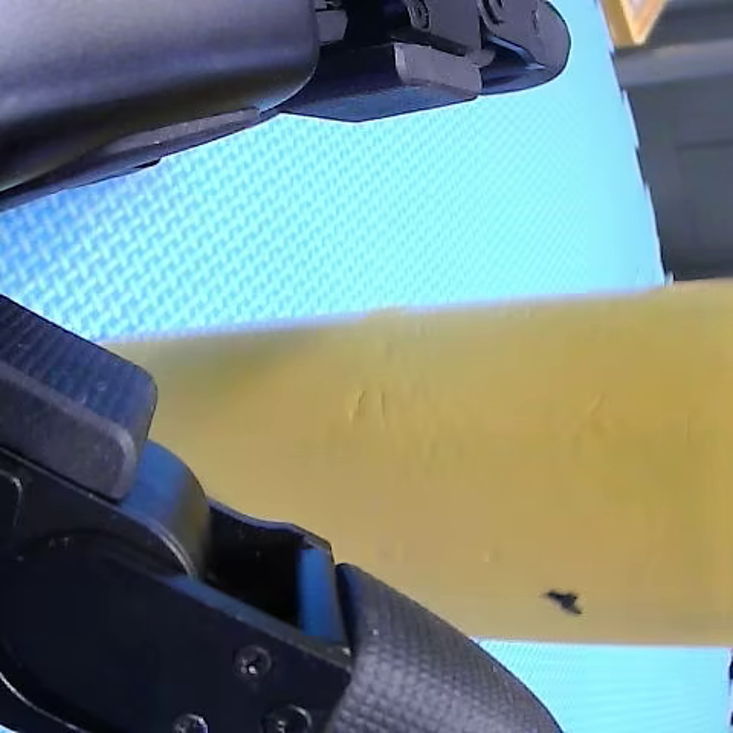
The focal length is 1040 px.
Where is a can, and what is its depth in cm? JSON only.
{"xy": [504, 458], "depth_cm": 14.9}
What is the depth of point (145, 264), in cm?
22.3
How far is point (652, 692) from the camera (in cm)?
59.9
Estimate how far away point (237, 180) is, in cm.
25.2
